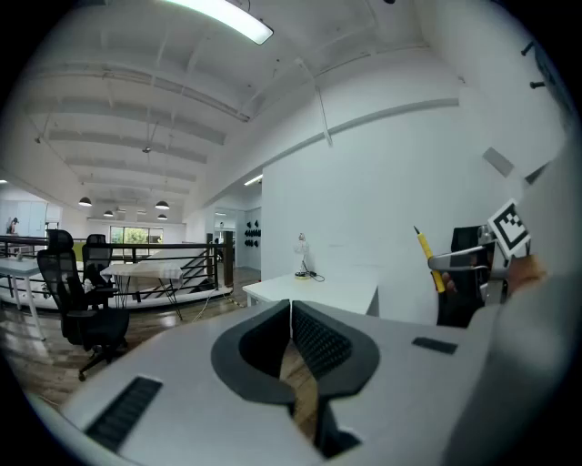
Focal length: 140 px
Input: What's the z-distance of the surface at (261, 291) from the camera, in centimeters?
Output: 89.4 centimeters
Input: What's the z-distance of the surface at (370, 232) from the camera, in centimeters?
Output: 98.2 centimeters
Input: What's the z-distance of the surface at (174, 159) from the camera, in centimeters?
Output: 346.1 centimeters
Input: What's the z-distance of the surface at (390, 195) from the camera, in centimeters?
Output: 88.7 centimeters
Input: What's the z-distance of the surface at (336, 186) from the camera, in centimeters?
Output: 117.0 centimeters
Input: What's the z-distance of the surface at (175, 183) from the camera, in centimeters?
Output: 479.5 centimeters
